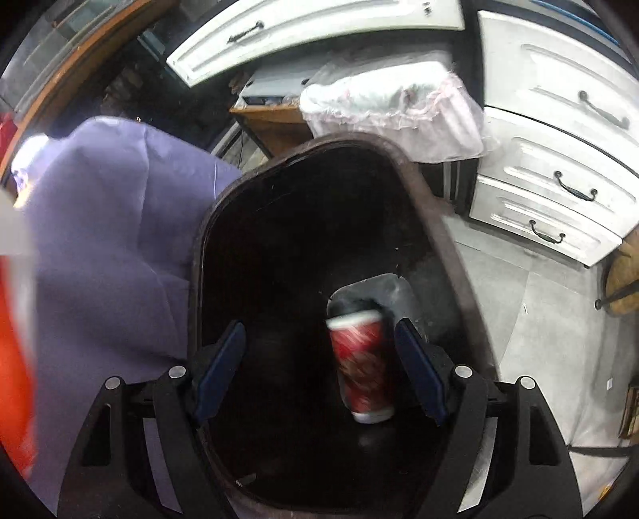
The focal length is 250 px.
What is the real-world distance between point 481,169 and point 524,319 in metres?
0.404

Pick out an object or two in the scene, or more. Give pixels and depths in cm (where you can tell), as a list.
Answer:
- blurred red paper cup (364, 367)
- dark trash bin (415, 187): 15.0 cm

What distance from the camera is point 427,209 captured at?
0.141m

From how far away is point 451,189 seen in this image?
1.972 ft

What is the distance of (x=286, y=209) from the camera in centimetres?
27.2

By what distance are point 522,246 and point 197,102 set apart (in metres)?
1.692

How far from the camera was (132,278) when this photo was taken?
5.13 inches

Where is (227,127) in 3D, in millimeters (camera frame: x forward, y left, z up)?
(1275, 567, 796)

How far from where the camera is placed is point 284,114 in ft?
1.905

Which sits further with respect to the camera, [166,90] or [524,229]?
[166,90]

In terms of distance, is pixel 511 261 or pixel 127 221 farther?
pixel 511 261

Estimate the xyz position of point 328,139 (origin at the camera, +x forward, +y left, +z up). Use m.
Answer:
(0.206, -0.008, 0.108)

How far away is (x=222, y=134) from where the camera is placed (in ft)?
4.172

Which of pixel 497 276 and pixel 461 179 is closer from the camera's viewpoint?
pixel 461 179

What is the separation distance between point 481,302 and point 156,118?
177.4 cm

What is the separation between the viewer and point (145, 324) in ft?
0.435

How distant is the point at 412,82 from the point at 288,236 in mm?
309

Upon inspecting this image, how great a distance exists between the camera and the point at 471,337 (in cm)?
10.3
